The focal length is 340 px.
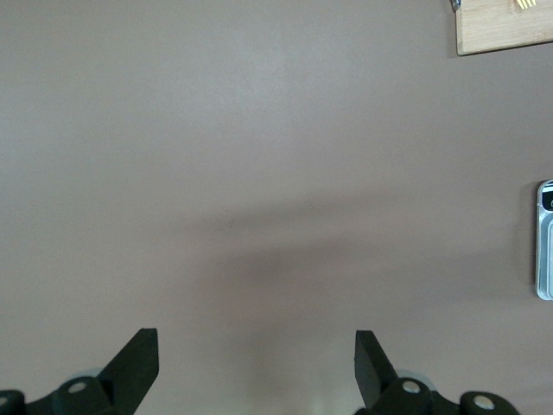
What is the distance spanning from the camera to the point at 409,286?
56.2 centimetres

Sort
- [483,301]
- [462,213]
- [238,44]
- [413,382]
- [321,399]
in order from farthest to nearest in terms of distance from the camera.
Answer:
1. [321,399]
2. [483,301]
3. [462,213]
4. [238,44]
5. [413,382]

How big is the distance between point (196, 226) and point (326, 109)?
0.270m

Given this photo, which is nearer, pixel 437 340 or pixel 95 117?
pixel 95 117

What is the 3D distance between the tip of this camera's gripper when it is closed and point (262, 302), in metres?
0.414

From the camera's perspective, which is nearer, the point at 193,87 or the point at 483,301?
the point at 193,87

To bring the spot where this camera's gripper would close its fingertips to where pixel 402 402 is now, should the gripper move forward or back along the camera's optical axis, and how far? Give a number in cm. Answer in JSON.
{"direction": "back", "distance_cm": 6.7}

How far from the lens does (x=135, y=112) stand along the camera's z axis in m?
0.496

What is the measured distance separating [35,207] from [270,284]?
0.396m

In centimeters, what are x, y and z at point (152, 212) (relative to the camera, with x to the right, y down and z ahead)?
(-20.2, 0.2, 53.2)

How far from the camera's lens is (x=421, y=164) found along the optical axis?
0.516 m

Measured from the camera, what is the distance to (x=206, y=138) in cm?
50.5

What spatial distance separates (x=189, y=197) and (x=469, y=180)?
440mm

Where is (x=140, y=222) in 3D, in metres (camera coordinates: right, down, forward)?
(-0.223, 0.018, 0.535)

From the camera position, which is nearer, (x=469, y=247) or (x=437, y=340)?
(x=469, y=247)

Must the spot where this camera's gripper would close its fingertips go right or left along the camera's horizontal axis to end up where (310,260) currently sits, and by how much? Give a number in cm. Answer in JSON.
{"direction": "right", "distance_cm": 6.2}

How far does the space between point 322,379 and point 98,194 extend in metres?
0.498

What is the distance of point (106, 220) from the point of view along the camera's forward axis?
0.534 meters

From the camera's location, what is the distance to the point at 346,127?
0.502 meters

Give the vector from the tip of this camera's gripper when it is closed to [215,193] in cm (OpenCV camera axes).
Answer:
(-8.9, -9.0, 36.1)

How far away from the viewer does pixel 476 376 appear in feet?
1.980

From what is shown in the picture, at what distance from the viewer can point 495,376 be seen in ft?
1.980

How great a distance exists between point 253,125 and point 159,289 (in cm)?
31.2

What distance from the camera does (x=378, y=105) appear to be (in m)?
0.495

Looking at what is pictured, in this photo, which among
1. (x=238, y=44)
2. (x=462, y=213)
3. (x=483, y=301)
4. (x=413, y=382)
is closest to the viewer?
(x=413, y=382)

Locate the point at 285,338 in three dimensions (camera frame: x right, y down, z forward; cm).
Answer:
(1.1, 22.2, 58.4)

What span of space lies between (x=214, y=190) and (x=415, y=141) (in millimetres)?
317
